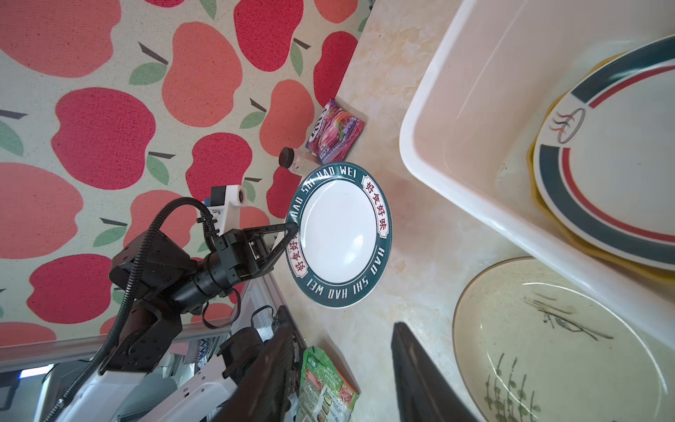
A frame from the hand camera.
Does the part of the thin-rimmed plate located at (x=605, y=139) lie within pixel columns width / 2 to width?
yes

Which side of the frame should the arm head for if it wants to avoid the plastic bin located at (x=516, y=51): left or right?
left

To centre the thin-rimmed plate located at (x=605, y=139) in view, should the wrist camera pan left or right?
right

